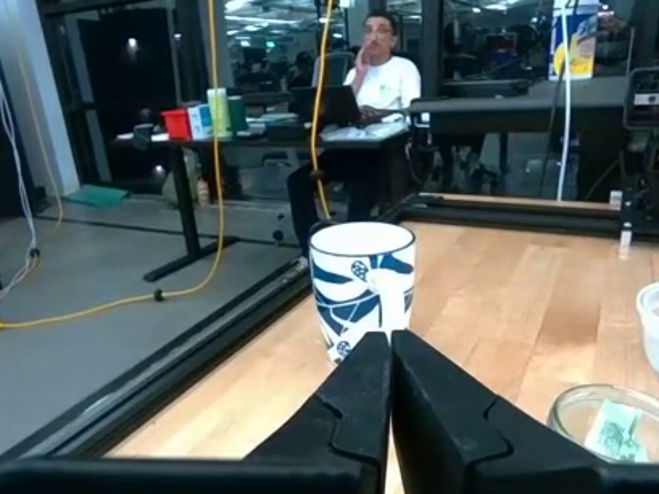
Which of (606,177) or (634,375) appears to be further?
(606,177)

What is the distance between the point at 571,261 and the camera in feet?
1.998

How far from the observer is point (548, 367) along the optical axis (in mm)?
408

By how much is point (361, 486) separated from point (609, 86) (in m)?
1.167

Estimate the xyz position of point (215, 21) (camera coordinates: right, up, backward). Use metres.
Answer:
(-0.788, 1.551, -3.640)

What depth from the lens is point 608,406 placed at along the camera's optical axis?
296 millimetres

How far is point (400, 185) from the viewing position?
7.048ft

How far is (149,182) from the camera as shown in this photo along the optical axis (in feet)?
14.949

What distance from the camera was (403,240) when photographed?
16.03 inches

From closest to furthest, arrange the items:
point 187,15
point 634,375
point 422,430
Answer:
point 422,430
point 634,375
point 187,15

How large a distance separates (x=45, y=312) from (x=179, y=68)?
82.26 inches

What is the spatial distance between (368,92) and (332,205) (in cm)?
54.0

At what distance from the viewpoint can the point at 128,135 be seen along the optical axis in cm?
260.6

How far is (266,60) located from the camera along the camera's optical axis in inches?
145.40

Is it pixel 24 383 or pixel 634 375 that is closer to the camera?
pixel 634 375

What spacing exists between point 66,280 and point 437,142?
254.0cm

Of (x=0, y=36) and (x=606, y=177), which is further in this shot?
(x=0, y=36)

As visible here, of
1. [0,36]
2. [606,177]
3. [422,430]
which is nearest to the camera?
[422,430]

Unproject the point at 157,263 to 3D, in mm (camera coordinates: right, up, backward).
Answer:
(-1034, -98, -3130)

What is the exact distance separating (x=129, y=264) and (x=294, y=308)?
2848 mm

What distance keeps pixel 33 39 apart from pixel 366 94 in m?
3.171

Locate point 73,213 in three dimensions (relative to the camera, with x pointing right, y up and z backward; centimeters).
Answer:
(-215.3, 28.2, -438.8)

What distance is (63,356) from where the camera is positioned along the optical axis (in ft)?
7.025
